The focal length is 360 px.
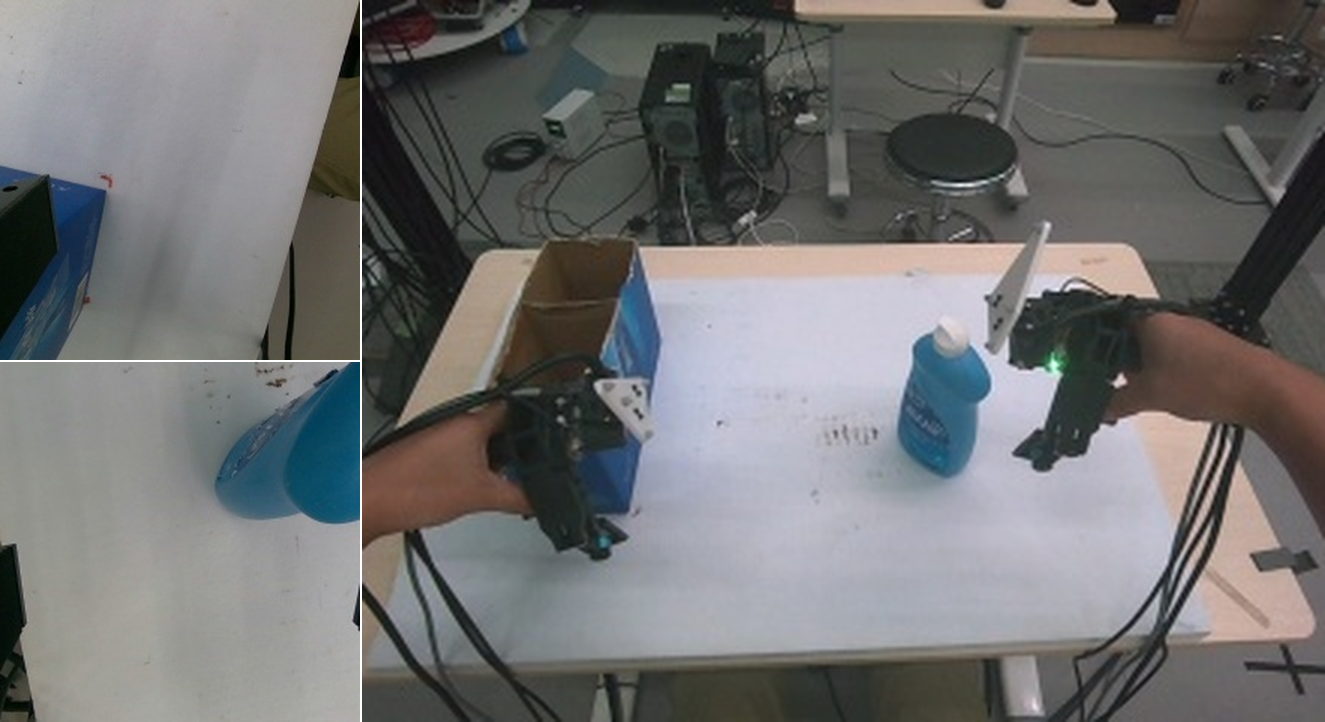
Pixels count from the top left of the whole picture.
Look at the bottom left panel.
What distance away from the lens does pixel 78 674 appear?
0.966ft

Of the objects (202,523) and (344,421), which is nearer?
(344,421)

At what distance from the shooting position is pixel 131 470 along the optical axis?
0.935 feet

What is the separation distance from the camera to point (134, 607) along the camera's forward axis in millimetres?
294

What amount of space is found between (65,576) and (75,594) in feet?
0.06

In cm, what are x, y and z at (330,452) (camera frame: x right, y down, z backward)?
(5.4, -3.2, -13.5)

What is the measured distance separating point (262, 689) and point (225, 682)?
3.2cm

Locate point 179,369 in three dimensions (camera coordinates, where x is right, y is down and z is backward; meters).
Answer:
(-0.001, -0.136, -0.283)

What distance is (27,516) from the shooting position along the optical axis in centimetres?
27.9

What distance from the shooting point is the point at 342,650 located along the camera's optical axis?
317 millimetres

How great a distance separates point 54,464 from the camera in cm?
27.8

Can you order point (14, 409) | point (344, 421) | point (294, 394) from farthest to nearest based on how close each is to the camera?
point (294, 394)
point (14, 409)
point (344, 421)

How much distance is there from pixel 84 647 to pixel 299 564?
0.620ft

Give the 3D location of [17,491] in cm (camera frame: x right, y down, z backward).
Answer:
(-12.9, -4.0, -27.7)

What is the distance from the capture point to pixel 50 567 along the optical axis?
11.21 inches

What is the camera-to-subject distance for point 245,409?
0.954ft

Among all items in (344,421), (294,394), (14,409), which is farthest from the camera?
(294,394)

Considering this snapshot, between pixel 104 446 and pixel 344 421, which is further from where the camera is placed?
pixel 104 446

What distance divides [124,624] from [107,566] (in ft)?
0.16

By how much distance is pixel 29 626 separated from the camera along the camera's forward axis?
287 millimetres

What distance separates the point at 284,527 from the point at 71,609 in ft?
0.61

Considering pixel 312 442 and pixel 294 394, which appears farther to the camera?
pixel 294 394

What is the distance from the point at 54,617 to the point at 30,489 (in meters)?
0.10
